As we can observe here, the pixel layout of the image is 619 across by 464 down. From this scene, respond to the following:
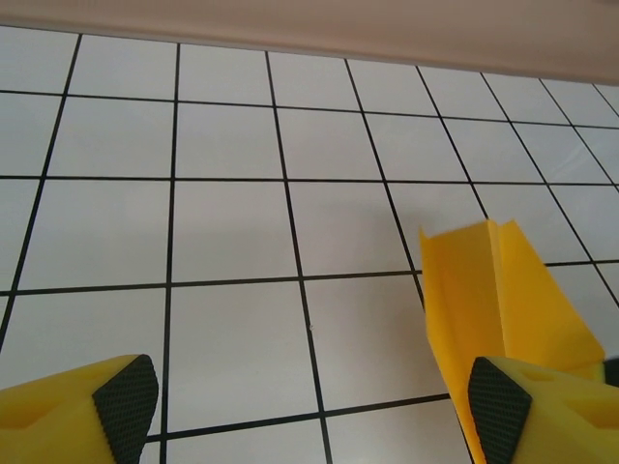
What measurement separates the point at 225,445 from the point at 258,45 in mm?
421

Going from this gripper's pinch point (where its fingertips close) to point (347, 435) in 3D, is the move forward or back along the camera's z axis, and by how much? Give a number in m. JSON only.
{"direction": "forward", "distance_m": 0.156}

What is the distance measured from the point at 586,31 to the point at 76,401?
724 millimetres

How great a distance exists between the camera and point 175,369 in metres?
0.250

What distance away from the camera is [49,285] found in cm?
26.2

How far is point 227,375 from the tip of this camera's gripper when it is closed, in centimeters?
18.0

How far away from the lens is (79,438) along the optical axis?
65 millimetres

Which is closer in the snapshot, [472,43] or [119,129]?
[119,129]

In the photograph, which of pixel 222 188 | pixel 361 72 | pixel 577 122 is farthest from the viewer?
pixel 577 122

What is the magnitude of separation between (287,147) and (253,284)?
0.497 feet

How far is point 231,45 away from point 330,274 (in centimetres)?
30.6

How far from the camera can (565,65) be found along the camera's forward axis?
0.580 meters

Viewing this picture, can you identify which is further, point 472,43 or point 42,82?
point 472,43

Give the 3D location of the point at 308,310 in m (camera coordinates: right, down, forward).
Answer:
(0.000, 0.058, 0.290)

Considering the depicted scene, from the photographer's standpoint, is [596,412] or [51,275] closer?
[596,412]

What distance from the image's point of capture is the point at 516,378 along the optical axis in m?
0.075

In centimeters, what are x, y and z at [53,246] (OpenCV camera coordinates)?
(-18.6, 0.9, 27.7)

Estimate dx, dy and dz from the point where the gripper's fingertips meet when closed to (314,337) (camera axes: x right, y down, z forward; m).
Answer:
(0.004, 0.042, 0.187)

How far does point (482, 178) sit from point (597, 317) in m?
0.169

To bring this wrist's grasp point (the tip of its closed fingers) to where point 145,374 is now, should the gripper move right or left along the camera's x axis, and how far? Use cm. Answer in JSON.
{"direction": "left", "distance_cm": 3.9}

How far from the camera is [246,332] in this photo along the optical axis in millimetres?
272

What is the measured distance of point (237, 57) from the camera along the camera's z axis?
0.437 metres

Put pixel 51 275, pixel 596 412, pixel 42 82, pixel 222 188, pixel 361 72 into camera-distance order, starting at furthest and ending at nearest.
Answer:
pixel 361 72 > pixel 42 82 > pixel 222 188 > pixel 51 275 > pixel 596 412

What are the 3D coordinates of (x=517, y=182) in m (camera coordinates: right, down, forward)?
(0.232, -0.057, 0.419)

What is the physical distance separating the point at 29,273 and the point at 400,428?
10.95 inches

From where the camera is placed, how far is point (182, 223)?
0.309 metres

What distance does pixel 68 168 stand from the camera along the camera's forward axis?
315mm
